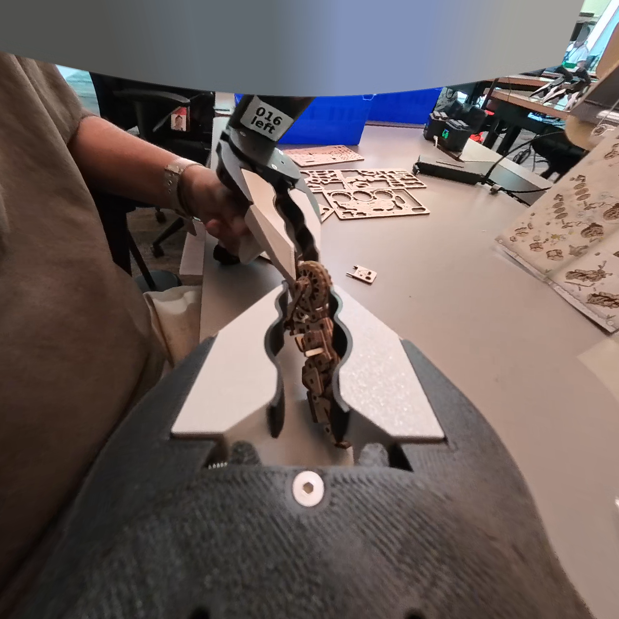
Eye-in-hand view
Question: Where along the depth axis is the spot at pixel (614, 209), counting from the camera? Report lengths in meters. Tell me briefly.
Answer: The camera sees the spot at pixel (614, 209) at a depth of 0.297 m.

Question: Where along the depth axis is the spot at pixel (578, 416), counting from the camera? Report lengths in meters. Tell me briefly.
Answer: The camera sees the spot at pixel (578, 416) at a depth of 0.219 m.

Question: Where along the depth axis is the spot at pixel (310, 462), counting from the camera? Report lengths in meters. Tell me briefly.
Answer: The camera sees the spot at pixel (310, 462) at a depth of 0.177 m.

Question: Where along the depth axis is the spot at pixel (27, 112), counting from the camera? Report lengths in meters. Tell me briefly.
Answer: The camera sees the spot at pixel (27, 112) at a depth of 0.188 m.

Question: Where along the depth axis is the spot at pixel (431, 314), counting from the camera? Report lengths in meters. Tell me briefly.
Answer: The camera sees the spot at pixel (431, 314) at a depth of 0.283 m.

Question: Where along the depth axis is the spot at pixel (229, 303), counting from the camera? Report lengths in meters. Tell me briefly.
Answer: The camera sees the spot at pixel (229, 303) at a depth of 0.265 m.

